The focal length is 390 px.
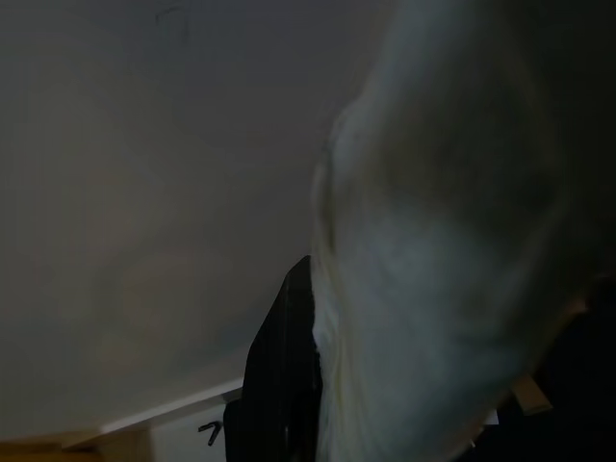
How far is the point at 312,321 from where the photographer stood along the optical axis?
73 millimetres

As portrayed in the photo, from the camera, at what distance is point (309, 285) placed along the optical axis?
7.6 cm

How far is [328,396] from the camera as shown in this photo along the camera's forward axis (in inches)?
2.66

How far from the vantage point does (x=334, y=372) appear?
0.069m

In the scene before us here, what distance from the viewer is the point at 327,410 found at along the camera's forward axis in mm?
67

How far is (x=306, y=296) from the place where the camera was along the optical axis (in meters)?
0.075
